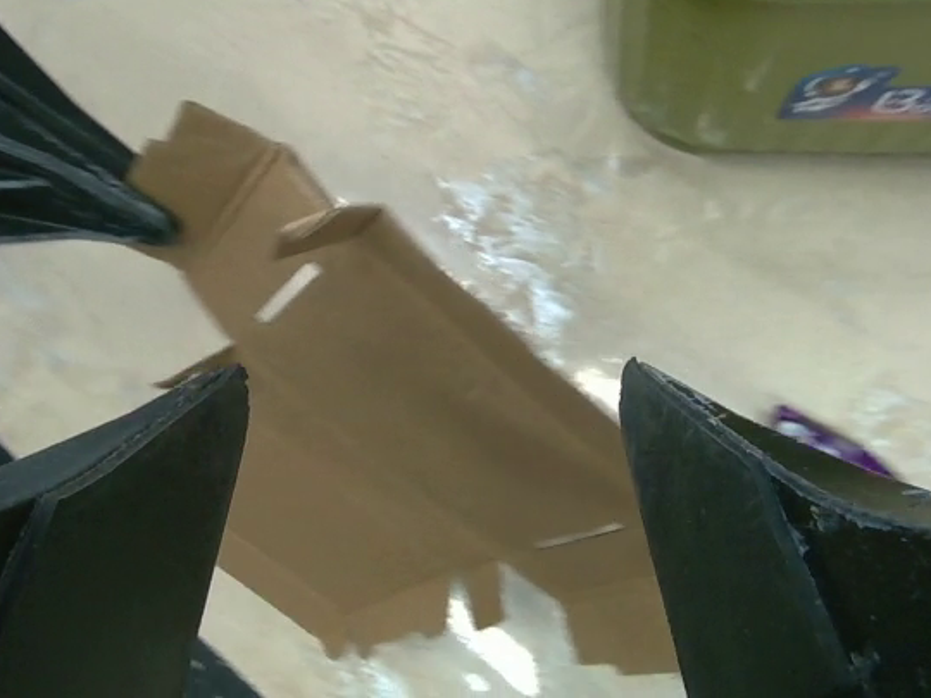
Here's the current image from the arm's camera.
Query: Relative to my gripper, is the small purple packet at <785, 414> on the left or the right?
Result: right
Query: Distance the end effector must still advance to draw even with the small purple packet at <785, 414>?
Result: 70 mm
